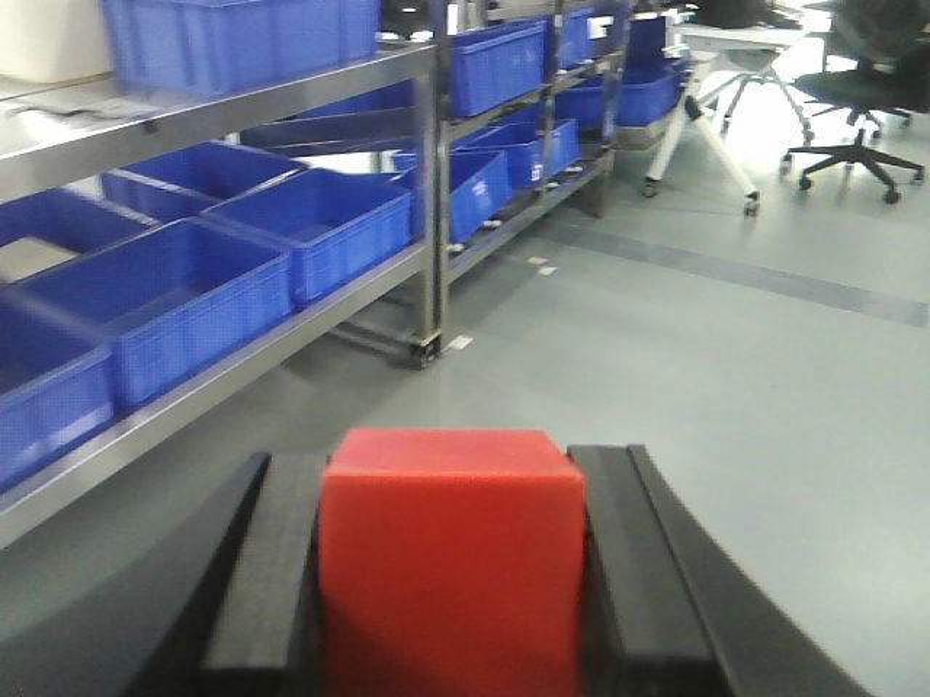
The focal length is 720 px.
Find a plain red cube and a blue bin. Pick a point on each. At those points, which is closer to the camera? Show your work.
Plain red cube: pixel (454, 529), depth ≈ 8.9 cm
Blue bin: pixel (350, 225), depth ≈ 161.7 cm
Compare the depths: 8.9 < 161.7
Closer to the camera: plain red cube
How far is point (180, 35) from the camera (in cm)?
120.9
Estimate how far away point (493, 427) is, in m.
1.817
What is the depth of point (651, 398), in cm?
193.1
